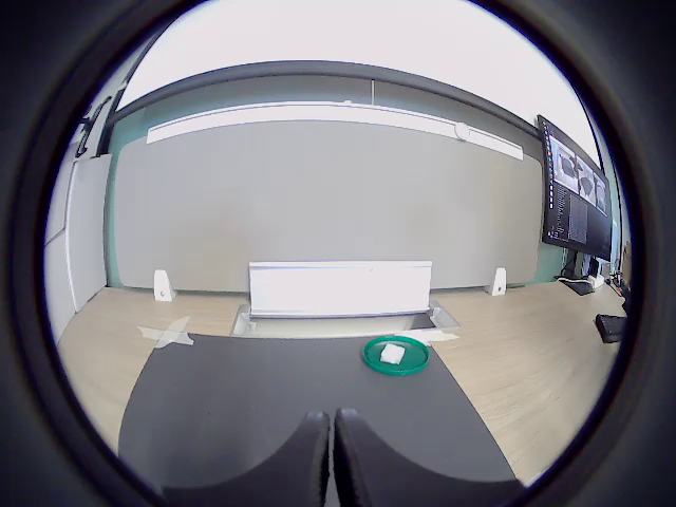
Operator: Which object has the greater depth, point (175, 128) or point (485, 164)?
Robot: Point (485, 164).
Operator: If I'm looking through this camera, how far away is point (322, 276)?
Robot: 49.3 centimetres.
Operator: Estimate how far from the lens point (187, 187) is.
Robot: 43.7 centimetres.
